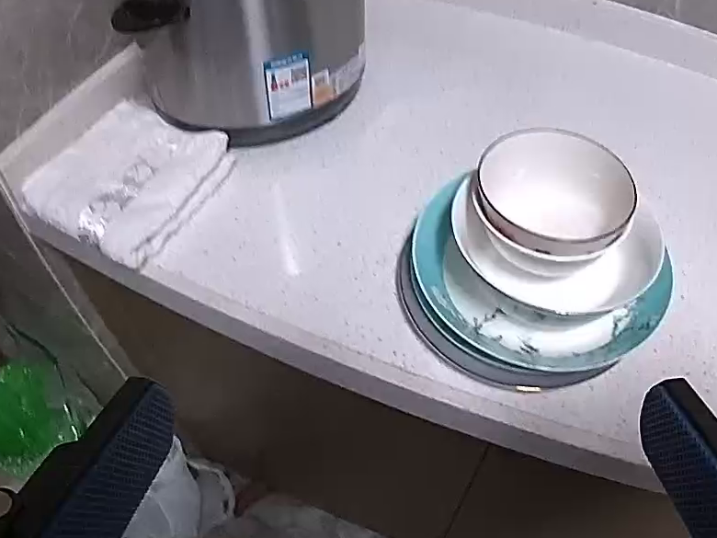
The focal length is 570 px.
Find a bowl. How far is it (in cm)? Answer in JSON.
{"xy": [559, 194], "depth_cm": 41.3}
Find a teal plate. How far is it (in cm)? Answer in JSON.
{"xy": [482, 319], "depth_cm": 39.5}
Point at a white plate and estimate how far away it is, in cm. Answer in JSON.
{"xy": [609, 281], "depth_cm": 39.6}
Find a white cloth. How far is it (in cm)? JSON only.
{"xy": [135, 177], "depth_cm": 48.6}
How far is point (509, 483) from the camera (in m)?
0.512
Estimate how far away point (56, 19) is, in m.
0.467
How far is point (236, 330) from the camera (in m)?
0.436
